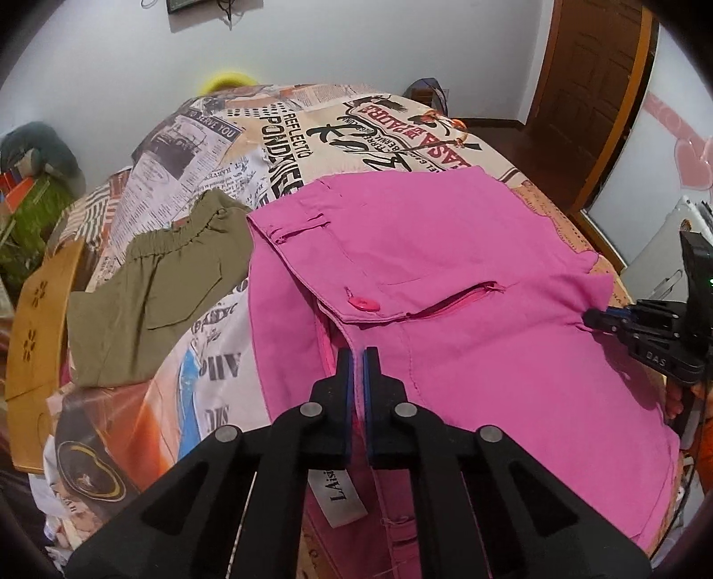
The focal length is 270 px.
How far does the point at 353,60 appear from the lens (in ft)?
3.397

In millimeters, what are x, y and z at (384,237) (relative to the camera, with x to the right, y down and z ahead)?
(20, -38, 206)

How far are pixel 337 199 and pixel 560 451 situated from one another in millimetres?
254

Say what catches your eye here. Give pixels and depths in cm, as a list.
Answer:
- pink button (363,304): 16.3 cm
- olive garment (152,290): 26.8 cm
- pink pants (446,267): 19.7 cm
- newspaper-print bedspread (268,147): 40.3 cm
- white label (341,499): 9.8 cm

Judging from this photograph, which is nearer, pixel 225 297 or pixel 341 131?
pixel 225 297

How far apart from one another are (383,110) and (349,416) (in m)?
0.521

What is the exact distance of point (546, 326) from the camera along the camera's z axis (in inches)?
7.26

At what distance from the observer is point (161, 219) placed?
34.5 cm

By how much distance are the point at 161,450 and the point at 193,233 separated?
0.269 meters

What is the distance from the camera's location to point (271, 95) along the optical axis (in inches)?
18.20

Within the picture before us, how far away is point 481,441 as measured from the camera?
0.061 meters

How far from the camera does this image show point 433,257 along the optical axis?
202mm

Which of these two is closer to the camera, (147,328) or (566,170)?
(147,328)

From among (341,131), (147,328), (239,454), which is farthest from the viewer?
(341,131)

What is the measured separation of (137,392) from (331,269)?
244mm

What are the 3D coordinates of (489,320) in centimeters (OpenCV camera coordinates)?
(9.1, 2.3, 17.3)

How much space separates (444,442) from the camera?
63 millimetres

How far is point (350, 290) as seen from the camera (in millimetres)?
170
